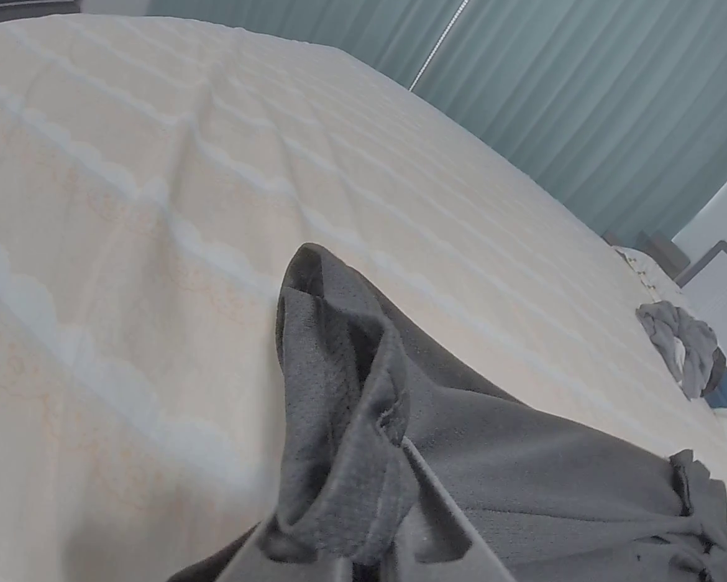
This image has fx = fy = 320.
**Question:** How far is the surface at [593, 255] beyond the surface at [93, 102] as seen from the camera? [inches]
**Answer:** 22.9

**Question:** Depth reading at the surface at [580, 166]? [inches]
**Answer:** 54.2

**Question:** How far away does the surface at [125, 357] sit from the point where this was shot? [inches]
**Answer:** 3.6

